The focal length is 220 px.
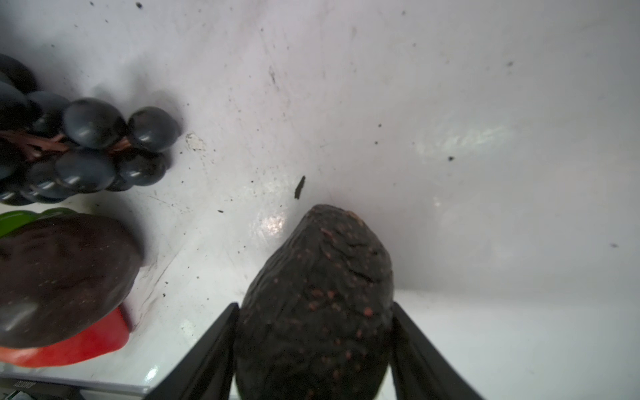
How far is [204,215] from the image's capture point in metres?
0.120

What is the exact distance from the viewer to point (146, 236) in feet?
0.452

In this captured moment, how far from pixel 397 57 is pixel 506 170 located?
0.055 meters

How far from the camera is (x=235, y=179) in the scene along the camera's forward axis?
0.353 ft

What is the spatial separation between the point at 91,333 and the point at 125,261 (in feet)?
0.231

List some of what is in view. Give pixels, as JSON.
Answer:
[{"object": "blackish avocado", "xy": [318, 270]}]

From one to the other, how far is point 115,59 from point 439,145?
0.466 feet

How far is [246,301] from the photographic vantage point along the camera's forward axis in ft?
0.258

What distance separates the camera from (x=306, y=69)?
84mm

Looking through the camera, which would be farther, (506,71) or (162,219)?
(162,219)

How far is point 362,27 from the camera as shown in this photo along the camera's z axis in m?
0.076

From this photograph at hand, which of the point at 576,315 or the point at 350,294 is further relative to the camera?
the point at 576,315

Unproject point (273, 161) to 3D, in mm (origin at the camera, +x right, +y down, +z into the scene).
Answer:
(-17, -13, 100)

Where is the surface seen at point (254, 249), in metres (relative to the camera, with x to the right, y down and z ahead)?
(-0.032, 0.029, 0.121)

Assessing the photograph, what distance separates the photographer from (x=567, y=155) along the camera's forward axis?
0.075 meters

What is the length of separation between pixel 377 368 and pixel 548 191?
0.272ft

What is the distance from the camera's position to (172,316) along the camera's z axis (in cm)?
16.0

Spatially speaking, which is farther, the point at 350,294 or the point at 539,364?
the point at 539,364
